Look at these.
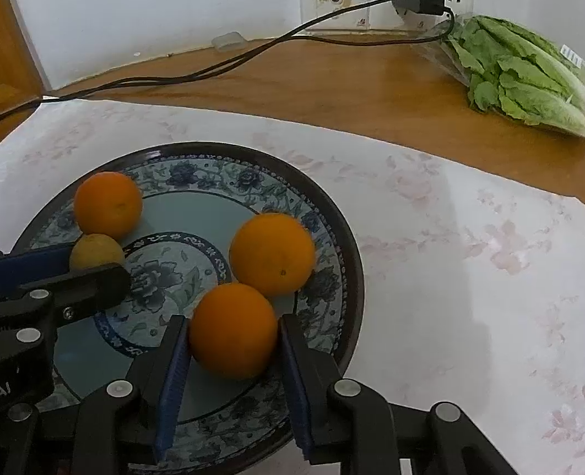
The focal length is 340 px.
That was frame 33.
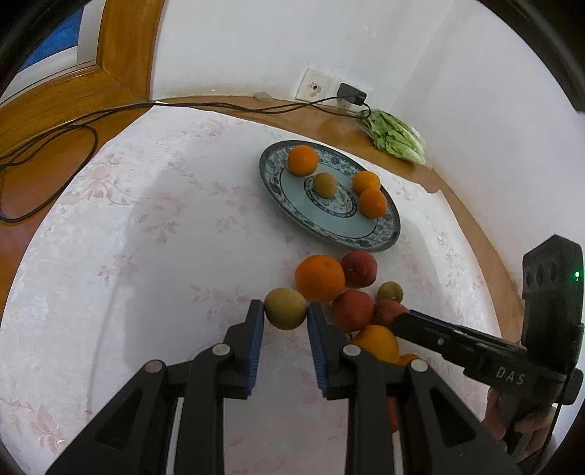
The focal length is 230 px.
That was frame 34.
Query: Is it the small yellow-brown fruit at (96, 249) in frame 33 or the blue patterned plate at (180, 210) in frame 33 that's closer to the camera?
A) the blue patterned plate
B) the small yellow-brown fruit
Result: B
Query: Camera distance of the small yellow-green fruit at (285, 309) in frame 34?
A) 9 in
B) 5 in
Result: B
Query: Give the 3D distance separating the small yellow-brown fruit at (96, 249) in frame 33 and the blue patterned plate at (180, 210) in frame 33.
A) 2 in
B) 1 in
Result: A
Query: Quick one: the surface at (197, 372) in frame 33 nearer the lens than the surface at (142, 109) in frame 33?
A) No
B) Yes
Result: B
